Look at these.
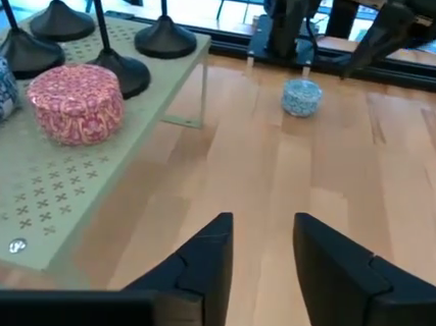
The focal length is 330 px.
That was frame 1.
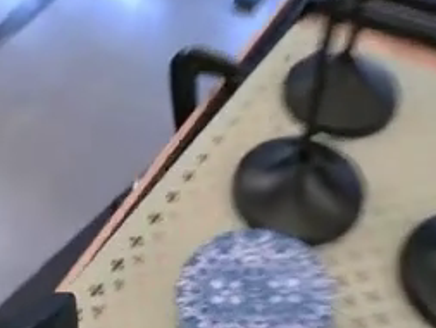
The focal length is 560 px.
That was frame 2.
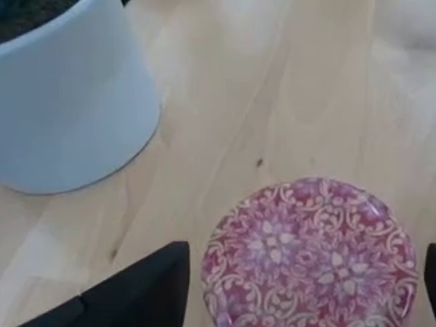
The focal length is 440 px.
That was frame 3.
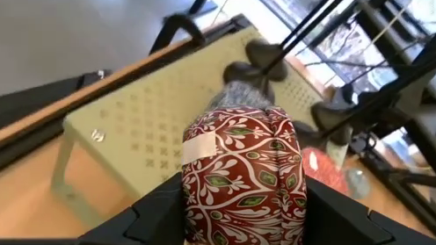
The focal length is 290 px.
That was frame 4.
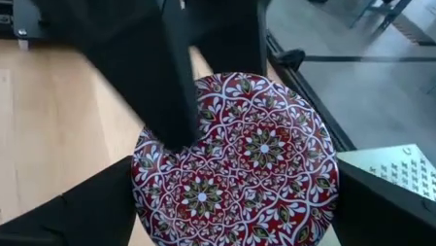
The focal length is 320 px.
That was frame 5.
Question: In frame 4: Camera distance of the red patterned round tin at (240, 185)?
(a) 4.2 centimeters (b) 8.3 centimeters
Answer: (b)

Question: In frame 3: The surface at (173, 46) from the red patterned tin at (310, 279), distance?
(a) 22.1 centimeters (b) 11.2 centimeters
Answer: (a)

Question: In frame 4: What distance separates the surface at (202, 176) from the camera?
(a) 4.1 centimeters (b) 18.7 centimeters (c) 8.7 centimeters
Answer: (c)

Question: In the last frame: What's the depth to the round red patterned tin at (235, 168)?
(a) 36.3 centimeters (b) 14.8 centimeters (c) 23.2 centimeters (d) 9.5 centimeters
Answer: (d)

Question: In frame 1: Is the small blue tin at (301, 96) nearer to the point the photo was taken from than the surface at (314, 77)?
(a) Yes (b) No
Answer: (a)

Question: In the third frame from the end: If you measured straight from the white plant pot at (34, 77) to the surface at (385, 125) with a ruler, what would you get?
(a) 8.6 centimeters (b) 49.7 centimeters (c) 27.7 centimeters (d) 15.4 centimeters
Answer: (d)

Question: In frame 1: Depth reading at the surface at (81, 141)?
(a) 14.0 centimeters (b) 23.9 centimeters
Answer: (b)

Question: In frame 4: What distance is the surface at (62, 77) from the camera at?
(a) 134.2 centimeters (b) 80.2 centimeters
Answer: (a)

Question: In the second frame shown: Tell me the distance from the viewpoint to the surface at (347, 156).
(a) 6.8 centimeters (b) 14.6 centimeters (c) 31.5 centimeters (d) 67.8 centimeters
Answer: (c)

